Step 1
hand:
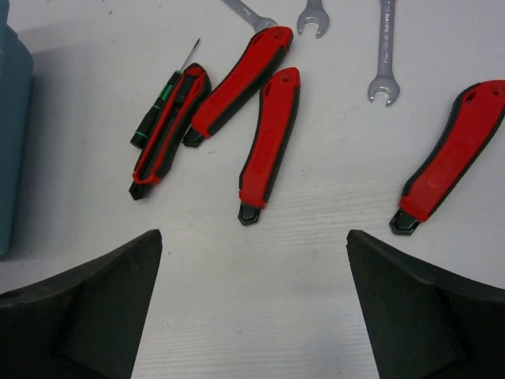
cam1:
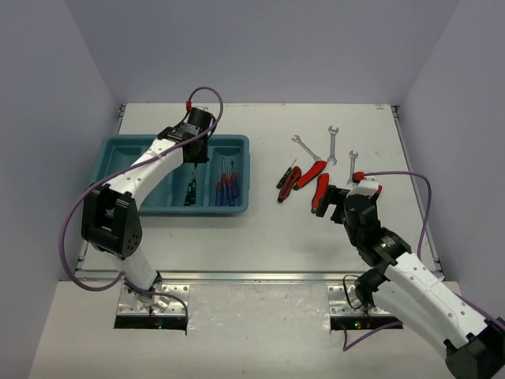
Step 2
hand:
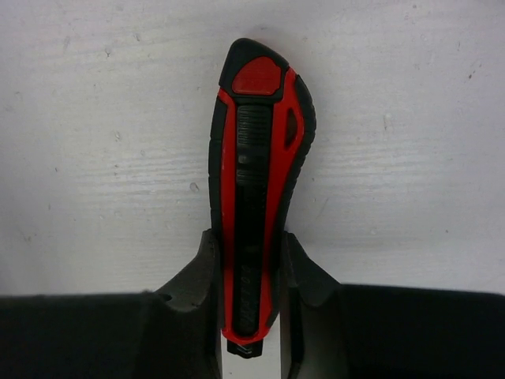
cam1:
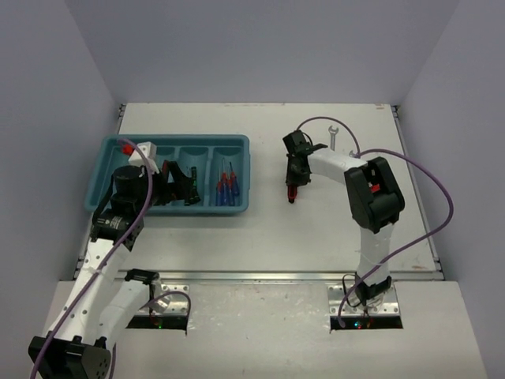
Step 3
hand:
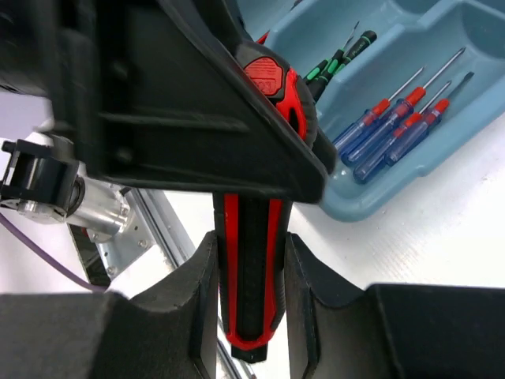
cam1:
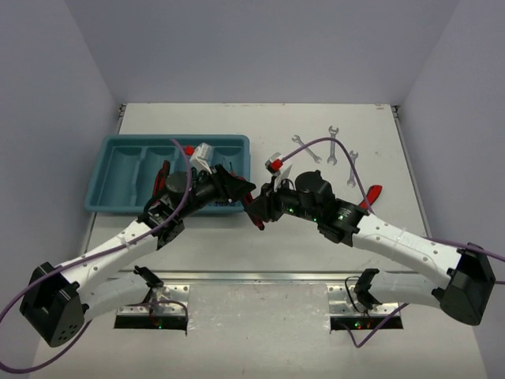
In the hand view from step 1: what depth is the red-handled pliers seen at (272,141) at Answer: roughly 29.1 cm
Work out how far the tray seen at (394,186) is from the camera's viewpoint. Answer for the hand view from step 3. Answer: roughly 26.1 cm
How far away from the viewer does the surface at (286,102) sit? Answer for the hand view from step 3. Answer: roughly 11.0 cm
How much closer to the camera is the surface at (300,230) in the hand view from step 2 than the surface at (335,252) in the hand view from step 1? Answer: 12.1 cm
